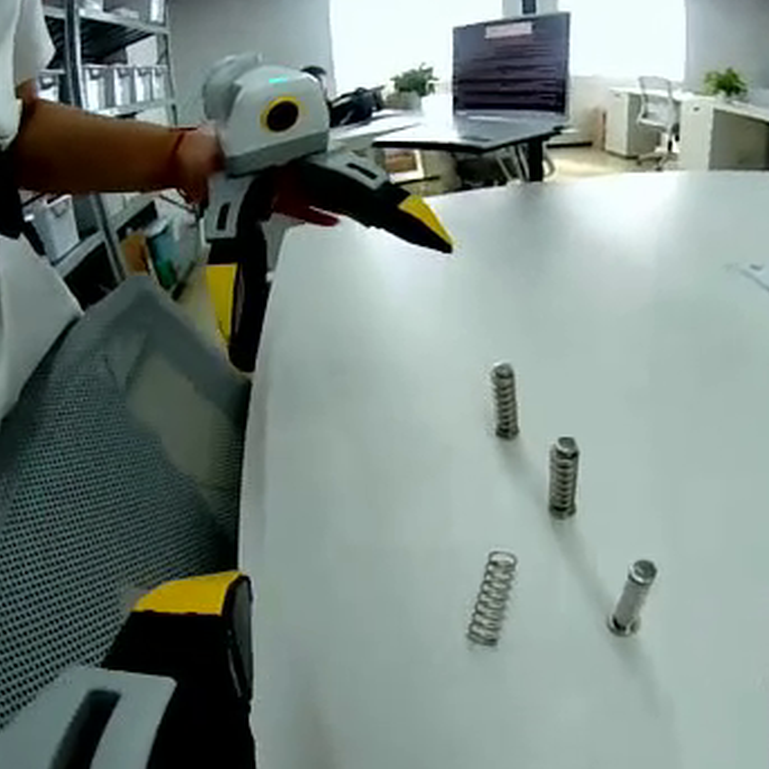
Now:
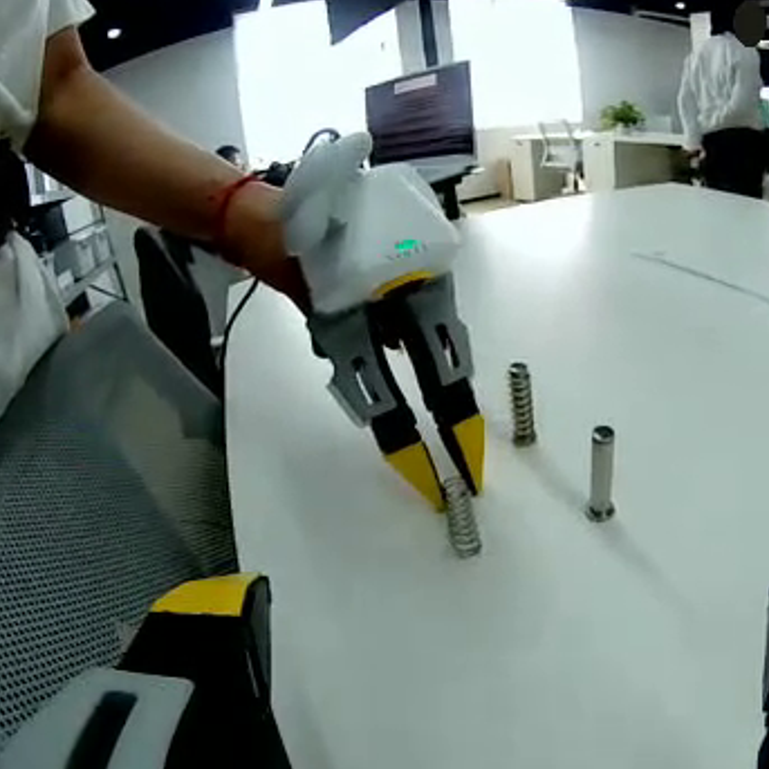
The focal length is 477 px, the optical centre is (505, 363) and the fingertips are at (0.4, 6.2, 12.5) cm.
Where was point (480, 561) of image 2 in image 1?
[496, 653]
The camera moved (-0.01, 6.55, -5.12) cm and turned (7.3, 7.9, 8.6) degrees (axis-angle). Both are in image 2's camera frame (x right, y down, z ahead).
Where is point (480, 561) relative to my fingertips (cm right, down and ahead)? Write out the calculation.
In image 1: (496, 653)
Lens distortion: too large to triangulate
Depth by eye ≈ 23.7 cm
Right of the camera ≈ -1.3 cm
Down from the camera ≈ 10.5 cm
From the fingertips = (right, down, depth) − fingertips = (-1.3, 10.5, 23.7) − (0.4, 6.2, 12.5) = (-1.7, 4.3, 11.2) cm
Between the fingers? no
